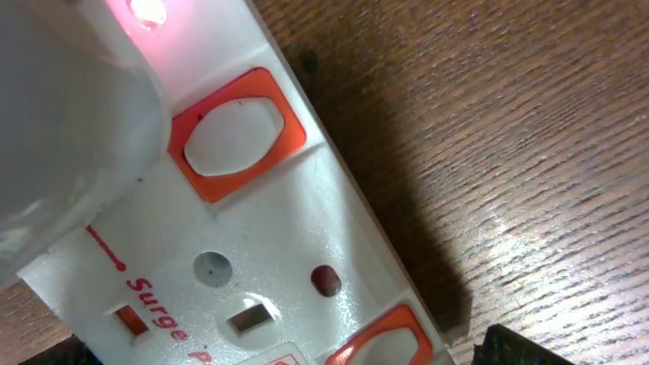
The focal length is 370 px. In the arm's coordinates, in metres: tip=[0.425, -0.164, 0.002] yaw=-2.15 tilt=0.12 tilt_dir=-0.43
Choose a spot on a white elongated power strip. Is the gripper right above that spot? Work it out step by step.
White elongated power strip: pixel (230, 290)
Spot straight below the gripper: (306, 340)
Error right in the image: about -0.013 m
Error up in the image: about 0.025 m
Image right, in the arm's axes = (cos(yaw), sin(yaw)) = (cos(-2.15), sin(-2.15)) = (-0.547, -0.837)
Image up, in the arm's axes = (-sin(yaw), cos(yaw)) = (0.837, -0.547)
Move = error right * image right + error up * image up = -0.013 * (-0.547, -0.837) + 0.025 * (0.837, -0.547) = (0.028, -0.003) m
New position = tip + move = (0.425, -0.164) + (0.028, -0.003) = (0.453, -0.167) m
Length of the move = sqrt(0.028^2 + (-0.003)^2) = 0.028 m
Lined up (within 0.02 m)? 0.028 >= 0.02, so no
